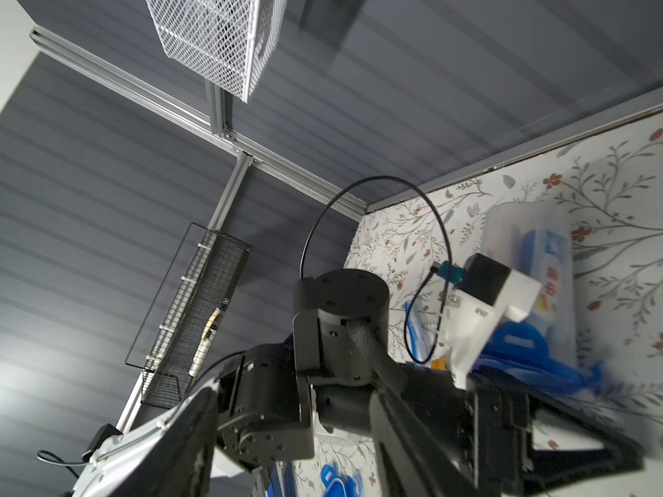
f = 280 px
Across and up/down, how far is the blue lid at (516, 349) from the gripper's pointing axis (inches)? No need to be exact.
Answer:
7in to the right, 3in down
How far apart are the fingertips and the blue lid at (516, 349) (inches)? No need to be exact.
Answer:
8in
